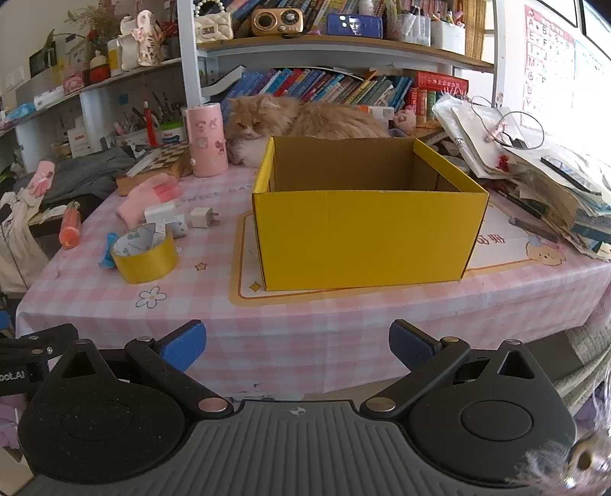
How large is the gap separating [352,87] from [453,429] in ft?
2.915

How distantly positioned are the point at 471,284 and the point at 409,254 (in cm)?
10.7

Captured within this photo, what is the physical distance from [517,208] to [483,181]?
10.8 cm

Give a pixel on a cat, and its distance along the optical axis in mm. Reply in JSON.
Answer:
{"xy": [290, 118], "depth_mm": 602}

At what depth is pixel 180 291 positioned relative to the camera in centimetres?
31.4

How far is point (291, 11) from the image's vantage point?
0.553 metres

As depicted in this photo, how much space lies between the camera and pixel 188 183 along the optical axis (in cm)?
59.1

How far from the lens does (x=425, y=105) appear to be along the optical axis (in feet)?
2.598

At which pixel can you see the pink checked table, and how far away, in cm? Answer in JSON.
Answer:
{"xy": [344, 313], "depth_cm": 28.8}

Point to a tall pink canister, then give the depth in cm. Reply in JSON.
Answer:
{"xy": [206, 141], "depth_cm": 56.6}

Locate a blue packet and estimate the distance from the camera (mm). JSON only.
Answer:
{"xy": [107, 250], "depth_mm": 340}

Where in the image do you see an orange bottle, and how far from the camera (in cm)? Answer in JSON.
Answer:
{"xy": [71, 227], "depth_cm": 39.0}

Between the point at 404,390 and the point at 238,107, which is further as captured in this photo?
the point at 238,107

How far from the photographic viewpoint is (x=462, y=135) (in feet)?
1.876

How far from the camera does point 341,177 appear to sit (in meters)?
0.449

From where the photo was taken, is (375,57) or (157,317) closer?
(157,317)

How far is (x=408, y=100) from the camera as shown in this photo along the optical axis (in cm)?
76.4

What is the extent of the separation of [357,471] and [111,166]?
78.5cm

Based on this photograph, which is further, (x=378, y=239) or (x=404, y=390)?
(x=378, y=239)

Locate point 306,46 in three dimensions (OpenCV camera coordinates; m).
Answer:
(0.033, -0.615, 0.684)

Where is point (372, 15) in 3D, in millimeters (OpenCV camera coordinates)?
(216, -673, 572)

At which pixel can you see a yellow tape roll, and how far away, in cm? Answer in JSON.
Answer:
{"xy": [147, 260], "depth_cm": 31.7}

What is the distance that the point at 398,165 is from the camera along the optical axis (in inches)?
16.96
